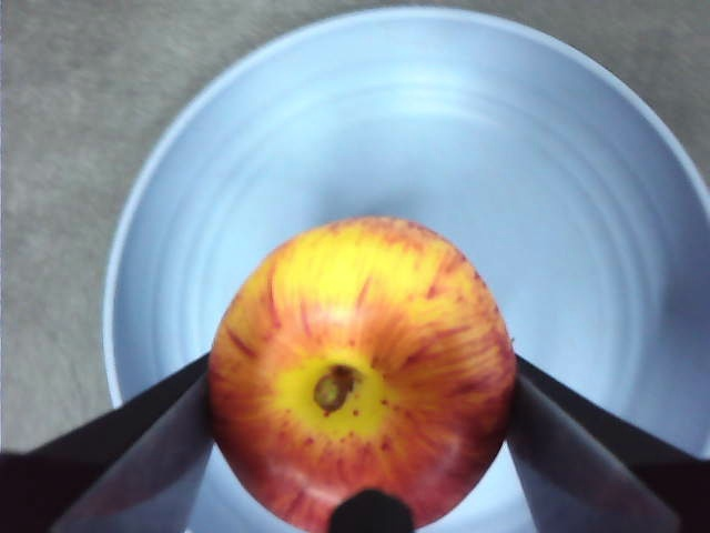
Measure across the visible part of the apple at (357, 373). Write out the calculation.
Physical span ~ 6.6 cm
Endpoints: (209, 380), (515, 366)
Apparent span = sqrt((515 - 209)**2 + (380 - 366)**2) = 306 px
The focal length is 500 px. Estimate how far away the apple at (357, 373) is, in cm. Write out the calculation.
Depth = focal length * physical span / apparent span = 500 * 6.6 / 306 = 10.8 cm
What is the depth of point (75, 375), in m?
0.190
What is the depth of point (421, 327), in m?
0.097
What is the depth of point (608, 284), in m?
0.177
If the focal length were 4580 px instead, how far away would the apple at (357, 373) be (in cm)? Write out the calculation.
Depth = focal length * physical span / apparent span = 4580 * 6.6 / 306 = 98.8 cm
